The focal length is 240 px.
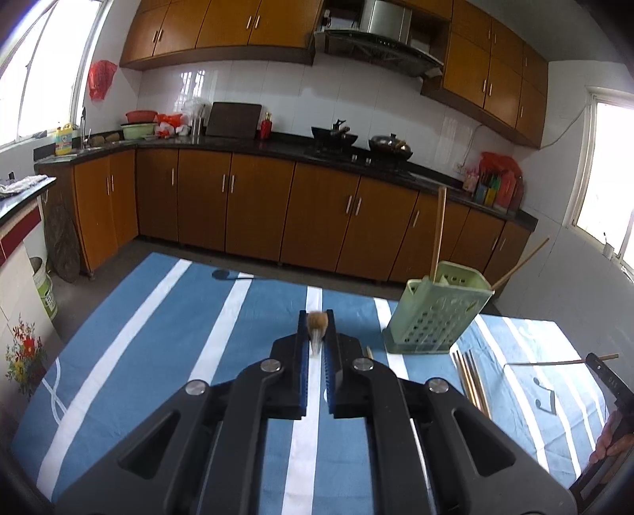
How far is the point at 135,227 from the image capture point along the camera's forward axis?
1.479 m

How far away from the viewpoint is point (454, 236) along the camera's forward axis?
59.21 inches

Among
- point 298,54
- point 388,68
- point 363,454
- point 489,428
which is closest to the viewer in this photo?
point 489,428

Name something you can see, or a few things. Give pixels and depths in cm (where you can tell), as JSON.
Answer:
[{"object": "chopstick", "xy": [317, 322]}, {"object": "blue striped tablecloth", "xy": [167, 336], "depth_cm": 28.5}]

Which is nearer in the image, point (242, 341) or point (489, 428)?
point (489, 428)

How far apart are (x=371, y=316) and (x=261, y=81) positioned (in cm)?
195.1

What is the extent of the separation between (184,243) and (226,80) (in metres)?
1.379

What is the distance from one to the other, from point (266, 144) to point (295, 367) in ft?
5.428

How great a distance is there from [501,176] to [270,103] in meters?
2.007

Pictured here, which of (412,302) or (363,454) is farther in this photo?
(412,302)

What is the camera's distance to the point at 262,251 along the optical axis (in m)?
1.605

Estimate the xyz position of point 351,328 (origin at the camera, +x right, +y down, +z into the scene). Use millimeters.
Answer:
(59, 116, 394)

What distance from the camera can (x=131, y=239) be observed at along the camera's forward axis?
145.6cm

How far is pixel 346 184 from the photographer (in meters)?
1.375

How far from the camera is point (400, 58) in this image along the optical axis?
1.161 metres

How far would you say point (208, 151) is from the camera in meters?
1.273

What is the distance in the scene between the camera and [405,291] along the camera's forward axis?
344 millimetres

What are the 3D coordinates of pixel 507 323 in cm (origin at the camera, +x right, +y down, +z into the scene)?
(51.1, 17.3, 48.7)
